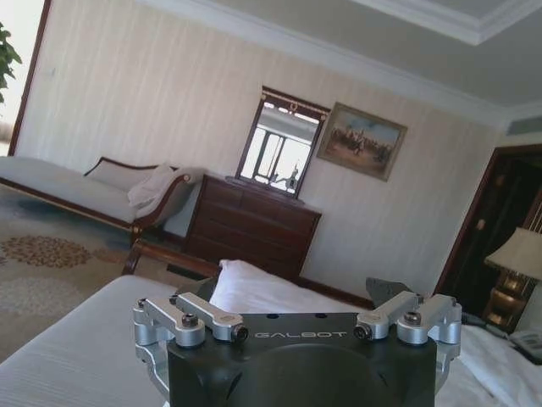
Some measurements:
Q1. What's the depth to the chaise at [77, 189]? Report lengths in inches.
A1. 115.4 inches

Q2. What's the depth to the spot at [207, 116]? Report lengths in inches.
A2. 139.3 inches

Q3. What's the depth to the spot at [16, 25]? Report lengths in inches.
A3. 145.1 inches

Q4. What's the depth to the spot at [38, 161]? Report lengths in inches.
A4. 135.2 inches

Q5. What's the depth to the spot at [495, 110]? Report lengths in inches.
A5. 137.1 inches

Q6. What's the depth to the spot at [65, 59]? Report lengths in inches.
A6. 137.0 inches

